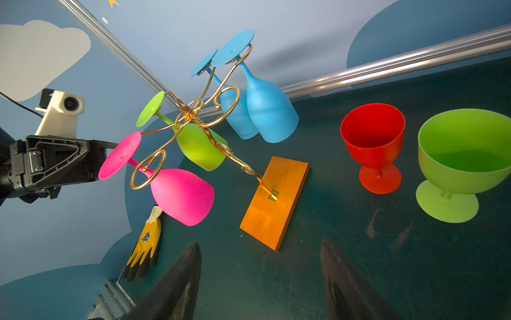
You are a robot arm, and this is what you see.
forward fingertip travel left to the red cup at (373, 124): 24 cm
the red cup left-right relation to gripper: Right
